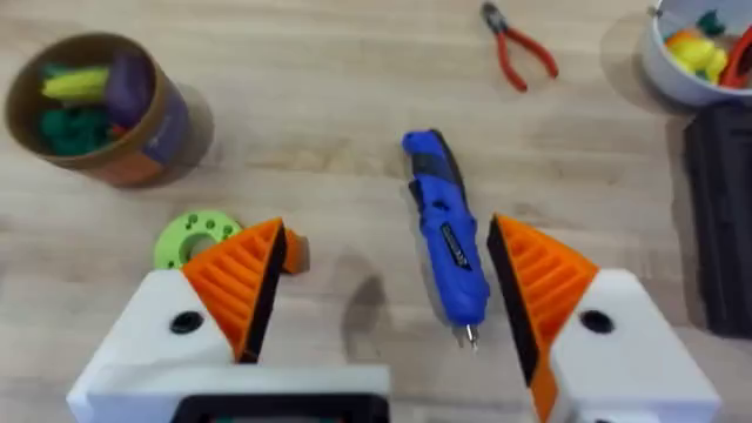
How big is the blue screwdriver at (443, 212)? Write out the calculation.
True span ≈ 19.9 cm
Opposite edges: (421, 131), (476, 326)
Span in the image = √((476 - 421)² + (326 - 131)²) = 203 px
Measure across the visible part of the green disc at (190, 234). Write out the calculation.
True span ≈ 7.8 cm
Opposite edges: (154, 257), (225, 214)
Span in the image = √((225 - 154)² + (257 - 214)²) = 83 px
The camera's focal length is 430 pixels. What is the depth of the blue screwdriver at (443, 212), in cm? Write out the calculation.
Depth = focal length · true span / span in the image = 430 · 19.9 / 203 = 42.2 cm
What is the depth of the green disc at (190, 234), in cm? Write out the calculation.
Depth = focal length · true span / span in the image = 430 · 7.8 / 83 = 40.4 cm
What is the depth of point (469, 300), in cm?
38.3
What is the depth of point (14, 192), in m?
0.464
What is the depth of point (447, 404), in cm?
39.7
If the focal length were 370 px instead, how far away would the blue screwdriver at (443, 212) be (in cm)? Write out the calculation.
Depth = focal length · true span / span in the image = 370 · 19.9 / 203 = 36.3 cm
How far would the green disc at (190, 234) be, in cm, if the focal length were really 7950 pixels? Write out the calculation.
Depth = focal length · true span / span in the image = 7950 · 7.8 / 83 = 747.1 cm
